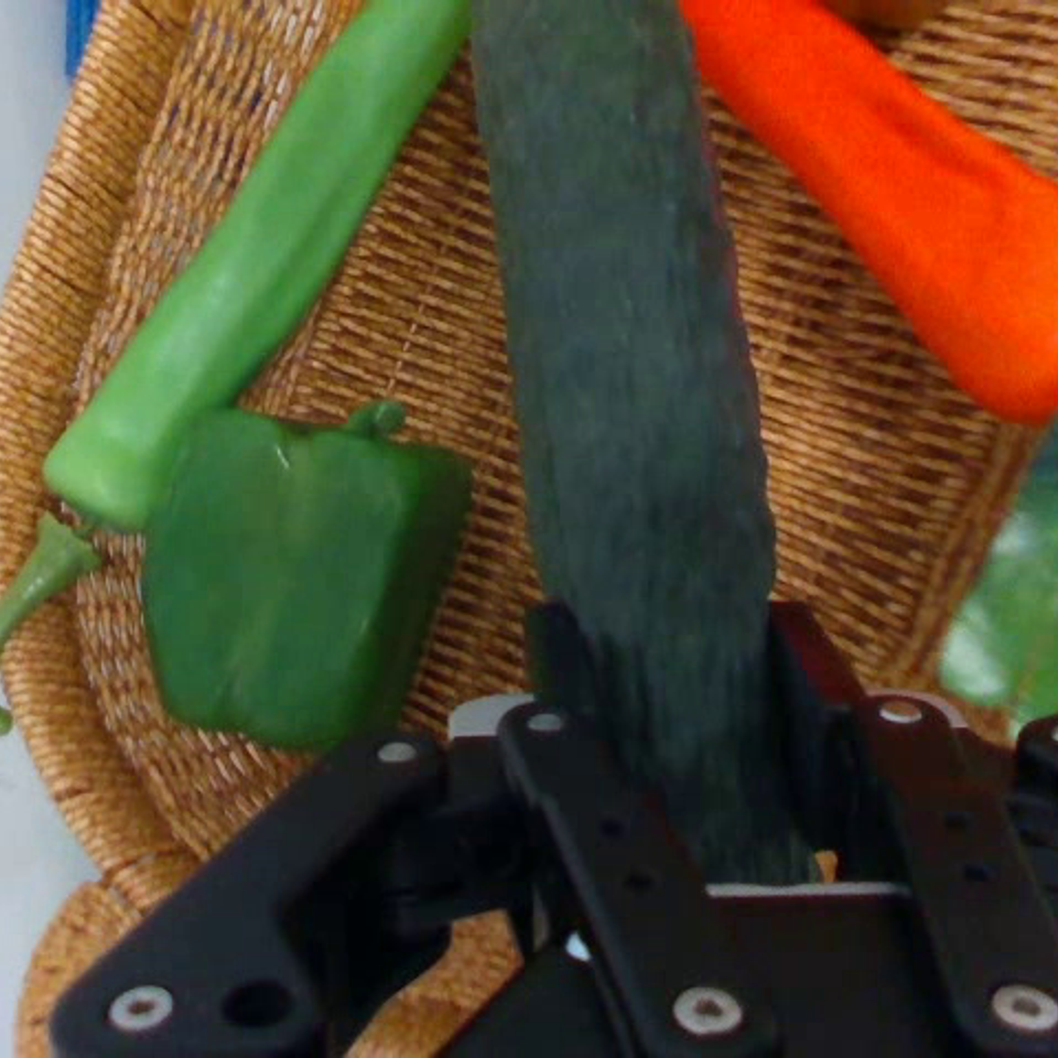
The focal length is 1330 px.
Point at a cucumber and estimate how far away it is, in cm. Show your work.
Location: (631, 439)
Edge pixels: (524, 457), (760, 425)
Size in pixels = √((760 - 524)² + (457 - 425)²) = 238 px
Physical size ≈ 3.3 cm
Distance = focal length · physical size / size in pixels = 1330 · 3.3 / 238 = 18.4 cm
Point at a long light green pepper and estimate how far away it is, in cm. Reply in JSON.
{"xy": [267, 263], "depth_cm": 31.8}
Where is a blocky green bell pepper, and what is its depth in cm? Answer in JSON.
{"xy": [292, 576], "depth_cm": 29.5}
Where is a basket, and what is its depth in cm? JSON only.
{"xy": [148, 155], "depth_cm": 33.0}
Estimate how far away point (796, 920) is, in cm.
11.5
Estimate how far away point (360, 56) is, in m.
0.319
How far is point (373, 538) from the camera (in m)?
0.291
